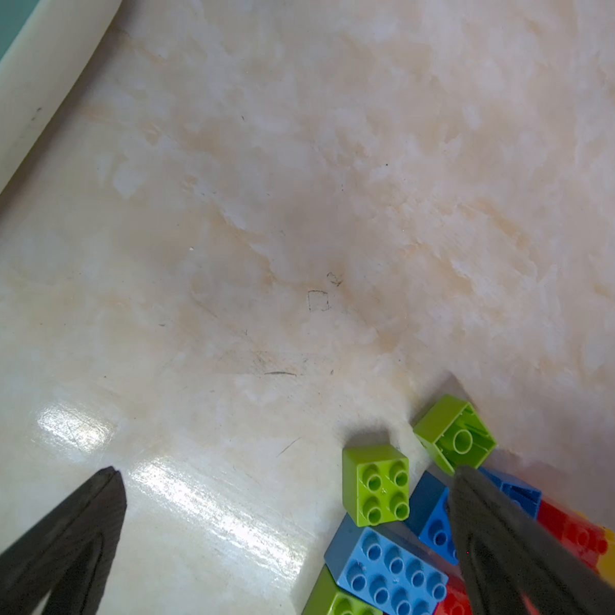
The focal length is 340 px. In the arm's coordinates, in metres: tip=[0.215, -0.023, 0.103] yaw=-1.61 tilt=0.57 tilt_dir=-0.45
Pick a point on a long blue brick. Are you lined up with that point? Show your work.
Long blue brick: at (377, 565)
Spot straight below the gripper: (237, 402)
Offset right in the picture ≈ 0.073 m
Offset up in the picture ≈ -0.081 m
Picture right, in the arm's axes = (cos(yaw), sin(yaw)) = (cos(-1.61), sin(-1.61)) = (-0.039, -0.999)
Picture up, in the arm's axes = (-sin(yaw), cos(yaw)) = (0.999, -0.039)
Move = offset right × picture right + offset up × picture up = 0.073 × (-0.039, -0.999) + (-0.081) × (0.999, -0.039) = (-0.084, -0.070) m
New position = tip + move = (0.215, -0.023) + (-0.084, -0.070) = (0.131, -0.093) m
Length of the move = √((-0.084)² + (-0.070)²) = 0.109 m
Lined up (within 0.02 m)? 0.109 ≥ 0.02, so no
